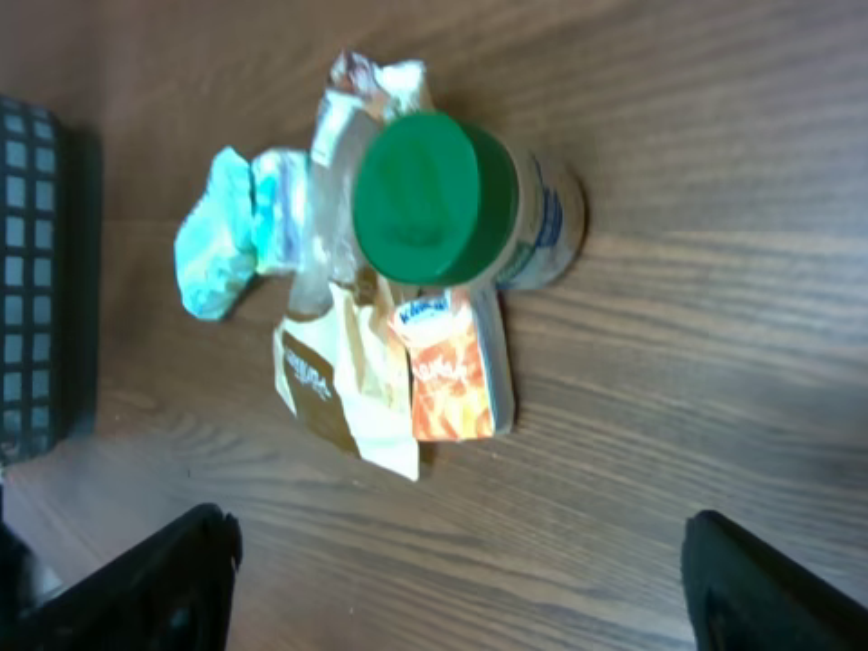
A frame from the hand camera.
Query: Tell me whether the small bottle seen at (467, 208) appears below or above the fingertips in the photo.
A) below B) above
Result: B)
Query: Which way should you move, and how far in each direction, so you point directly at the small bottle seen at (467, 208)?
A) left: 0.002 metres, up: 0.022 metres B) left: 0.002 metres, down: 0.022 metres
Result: A)
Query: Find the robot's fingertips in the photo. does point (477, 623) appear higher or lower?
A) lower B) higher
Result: A)
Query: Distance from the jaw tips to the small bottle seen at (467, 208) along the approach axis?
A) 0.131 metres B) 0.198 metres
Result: A)
